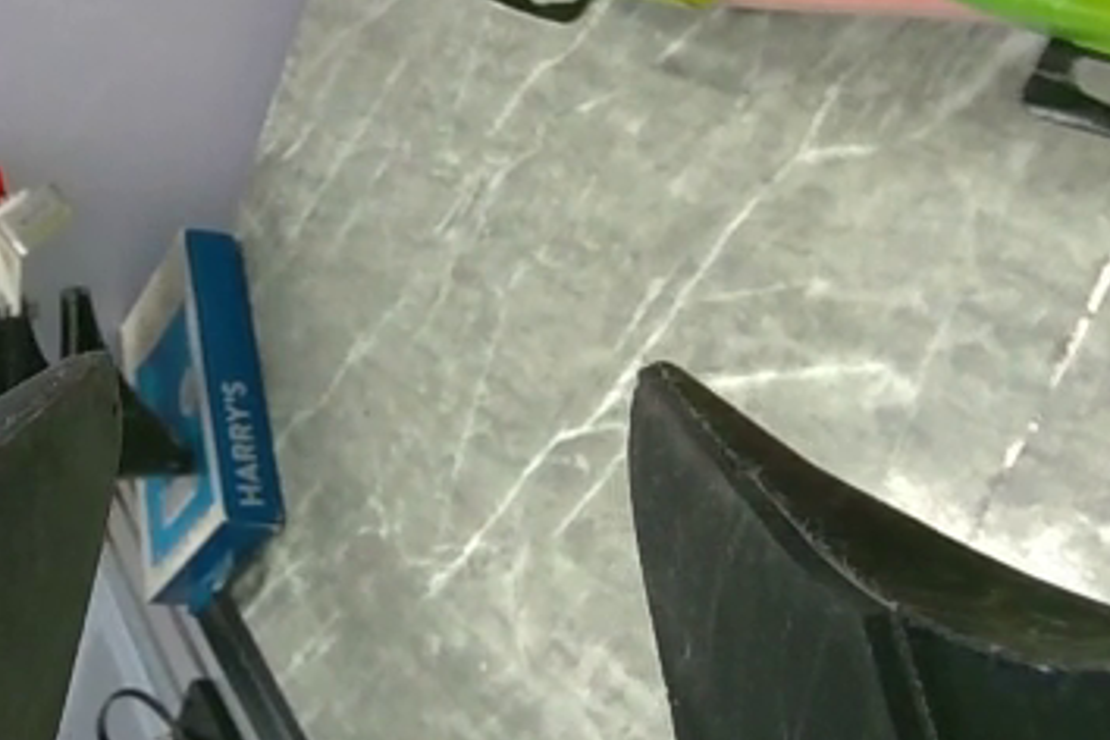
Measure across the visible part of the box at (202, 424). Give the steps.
Actual size: about 20.7 cm
Edges: (184, 234), (218, 590)
Size in pixels = sqrt((218 - 184)^2 + (590 - 234)^2) = 358 px
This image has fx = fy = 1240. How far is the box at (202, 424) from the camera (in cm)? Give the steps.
Depth = focal length * actual size / size in pixels = 1240 * 20.7 / 358 = 71.7 cm
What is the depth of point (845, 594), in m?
0.078
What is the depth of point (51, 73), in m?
0.721
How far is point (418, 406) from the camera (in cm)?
56.7
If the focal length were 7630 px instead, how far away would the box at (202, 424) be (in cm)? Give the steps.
Depth = focal length * actual size / size in pixels = 7630 * 20.7 / 358 = 441.2 cm
